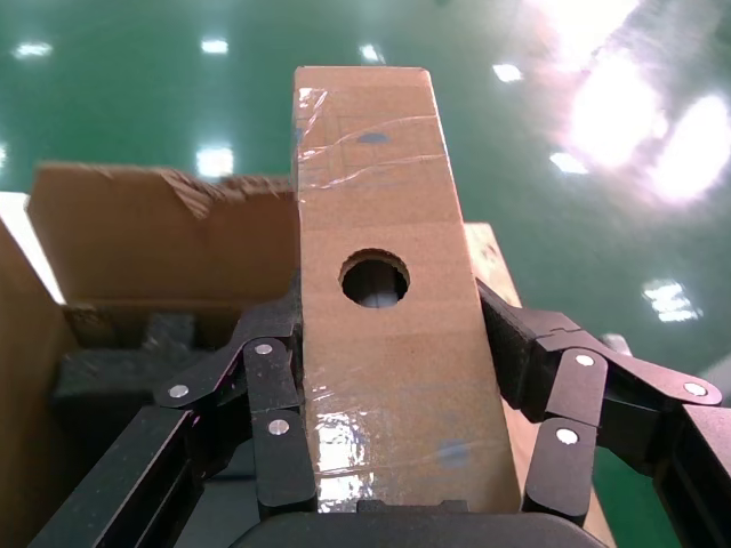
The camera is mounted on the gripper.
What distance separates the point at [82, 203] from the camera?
roughly 352mm
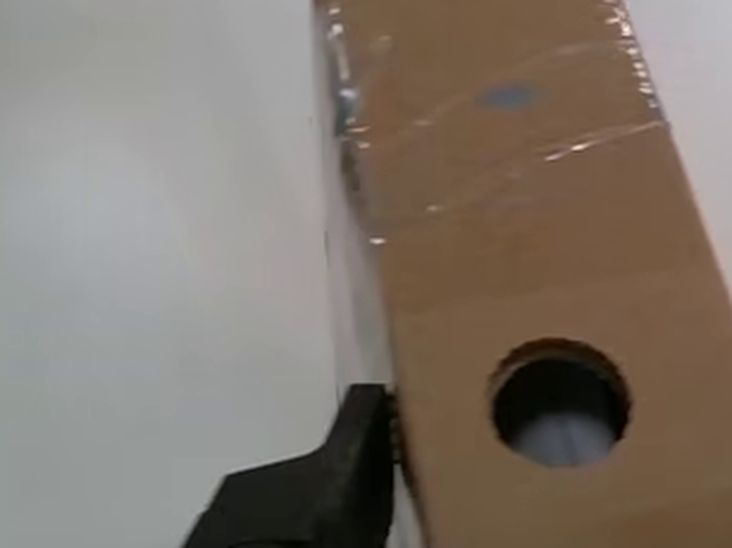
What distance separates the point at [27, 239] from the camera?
roughly 461mm
